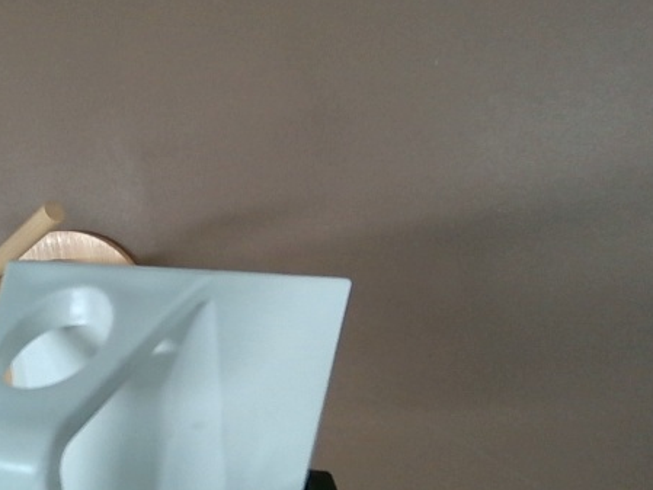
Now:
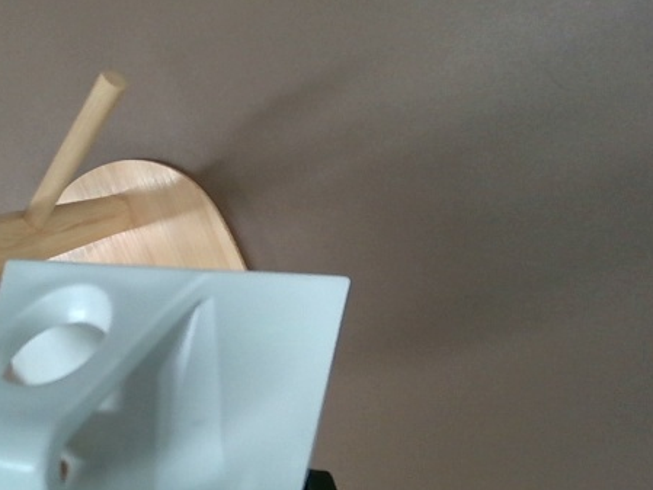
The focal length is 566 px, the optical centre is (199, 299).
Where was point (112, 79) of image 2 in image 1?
[52, 212]
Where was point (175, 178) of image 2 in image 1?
[121, 260]
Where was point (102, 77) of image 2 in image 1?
[42, 209]
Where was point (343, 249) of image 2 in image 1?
hidden
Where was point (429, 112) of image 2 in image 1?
[353, 261]
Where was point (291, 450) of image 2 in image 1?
moved
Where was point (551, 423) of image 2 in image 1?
out of view
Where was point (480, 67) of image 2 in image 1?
[404, 235]
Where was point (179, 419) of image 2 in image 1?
moved
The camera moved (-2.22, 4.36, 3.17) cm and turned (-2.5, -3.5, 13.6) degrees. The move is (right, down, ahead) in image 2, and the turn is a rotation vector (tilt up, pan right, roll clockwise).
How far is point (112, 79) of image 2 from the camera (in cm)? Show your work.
Match in image 1: (52, 212)
Lens distortion: small
Without the rotation = (52, 212) rotated by (2.5, 3.5, -13.6) degrees = (68, 221)
Shift in y = 221 - 79 = 142 px
Pixels from centre = 221 - 299 = -78 px
Depth = (focal length · move down - pixels from centre · move ahead) / shift = (566 · 4.36 - (-78) · 3.17) / 142 = (2467.76 - (-247.26)) / 142 = 2715.02 / 142 = 19.1 cm
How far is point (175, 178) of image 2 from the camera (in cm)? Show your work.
Match in image 1: (121, 260)
Lens distortion: small
Without the rotation = (121, 260) rotated by (2.5, 3.5, -13.6) degrees = (146, 251)
Shift in y = 251 - 178 = 73 px
Pixels from centre = 251 - 299 = -48 px
Depth = (focal length · move down - pixels from centre · move ahead) / shift = (566 · 4.36 - (-48) · 3.17) / 73 = (2467.76 - (-152.16)) / 73 = 2619.92 / 73 = 35.9 cm
